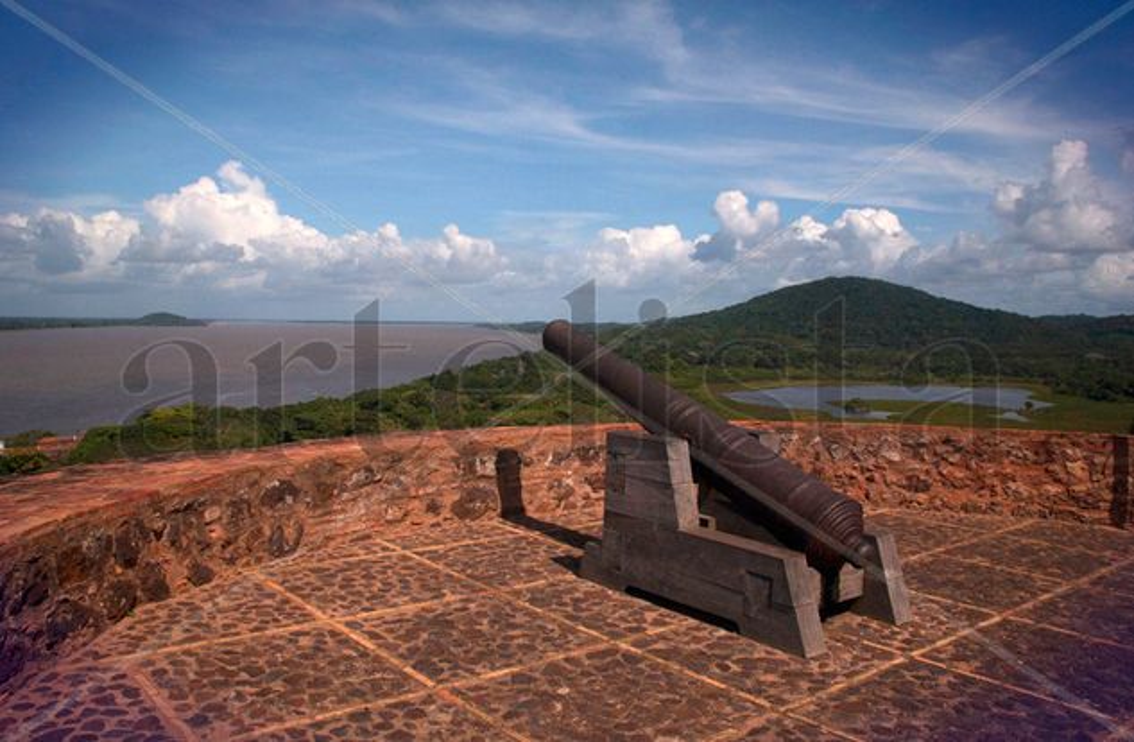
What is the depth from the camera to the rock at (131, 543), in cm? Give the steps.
Edges: (131, 523), (131, 568)
Actual size across the view ~ 25.1 cm
Apparent size = 568 - 523 = 45 px
Focal length ~ 840 px
Distance = focal length * actual size / apparent size = 840 * 25.1 / 45 = 468.5 cm
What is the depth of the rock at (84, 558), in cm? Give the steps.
Edges: (55, 571), (112, 546)
Actual size across the view ~ 31.5 cm
Apparent size = sqrt((112 - 55)**2 + (571 - 546)**2) = 62 px
Distance = focal length * actual size / apparent size = 840 * 31.5 / 62 = 426.8 cm
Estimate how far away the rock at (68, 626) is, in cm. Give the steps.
Edges: (44, 623), (100, 624)
Actual size across the view ~ 26.6 cm
Apparent size = sqrt((100 - 44)**2 + (624 - 623)**2) = 56 px
Distance = focal length * actual size / apparent size = 840 * 26.6 / 56 = 399.0 cm
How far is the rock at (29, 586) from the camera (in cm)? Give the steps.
Edges: (16, 561), (16, 614)
Actual size across the view ~ 23.6 cm
Apparent size = 614 - 561 = 53 px
Distance = focal length * actual size / apparent size = 840 * 23.6 / 53 = 374.0 cm
